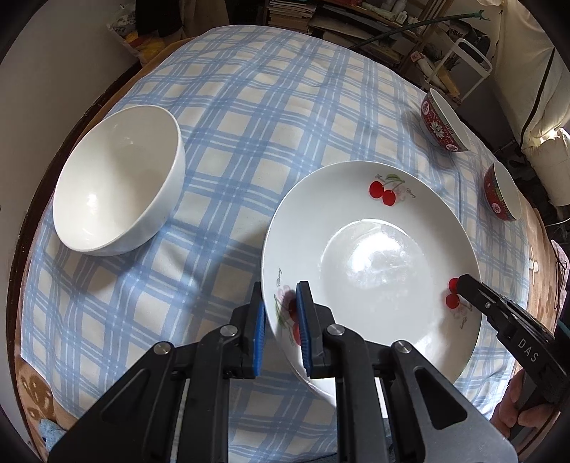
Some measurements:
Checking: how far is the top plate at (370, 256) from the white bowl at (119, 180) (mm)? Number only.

242

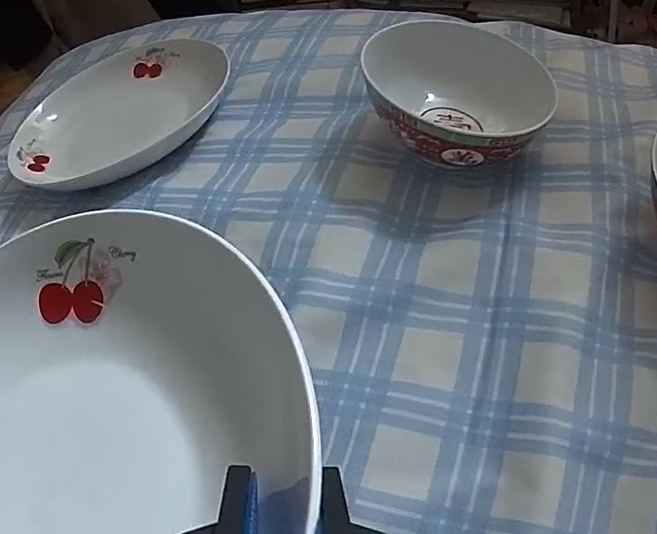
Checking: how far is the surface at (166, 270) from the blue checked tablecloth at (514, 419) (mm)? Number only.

158

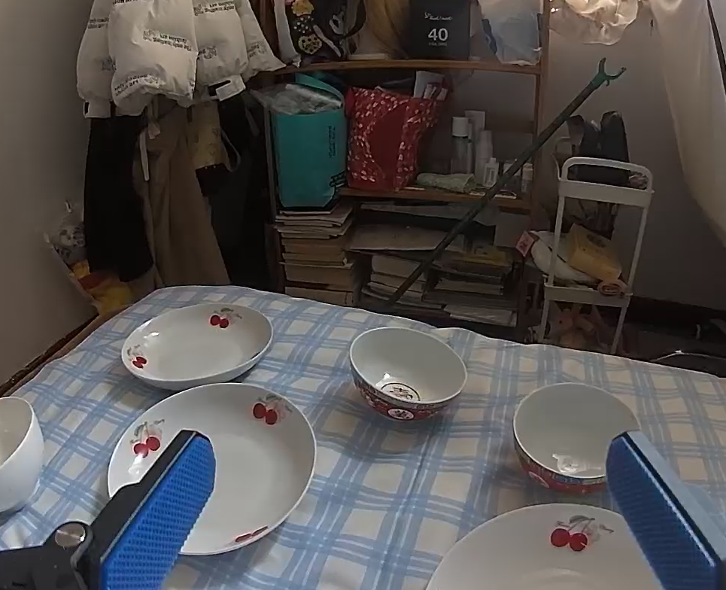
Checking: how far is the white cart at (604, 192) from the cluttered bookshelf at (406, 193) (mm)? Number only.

483

